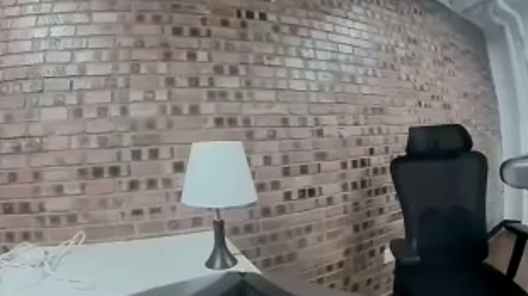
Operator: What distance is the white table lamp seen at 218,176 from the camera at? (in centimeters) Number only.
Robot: 65
